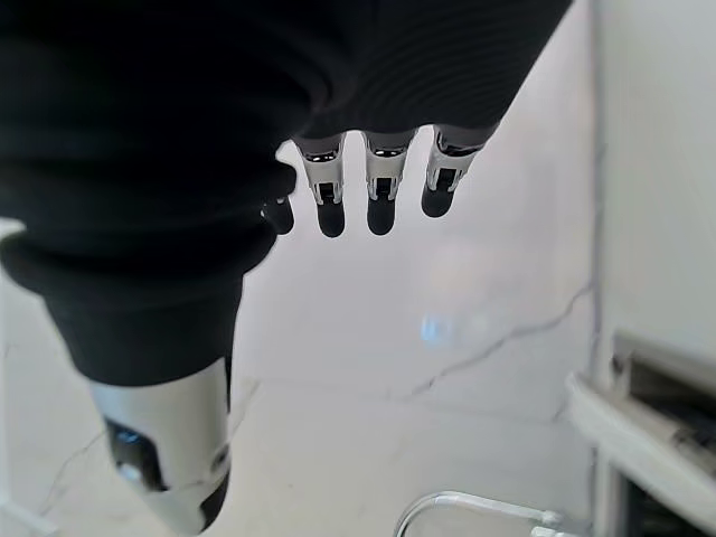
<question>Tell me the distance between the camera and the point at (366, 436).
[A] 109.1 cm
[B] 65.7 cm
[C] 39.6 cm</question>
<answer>B</answer>
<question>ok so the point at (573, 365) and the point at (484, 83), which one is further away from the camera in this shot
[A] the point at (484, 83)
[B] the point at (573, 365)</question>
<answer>B</answer>
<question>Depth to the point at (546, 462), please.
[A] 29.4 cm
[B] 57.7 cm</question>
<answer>B</answer>
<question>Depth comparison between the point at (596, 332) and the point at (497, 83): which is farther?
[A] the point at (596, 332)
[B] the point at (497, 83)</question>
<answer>A</answer>
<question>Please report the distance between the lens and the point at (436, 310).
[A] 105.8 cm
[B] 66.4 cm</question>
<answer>B</answer>
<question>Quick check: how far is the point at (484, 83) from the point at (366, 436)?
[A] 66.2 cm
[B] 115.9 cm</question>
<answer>A</answer>
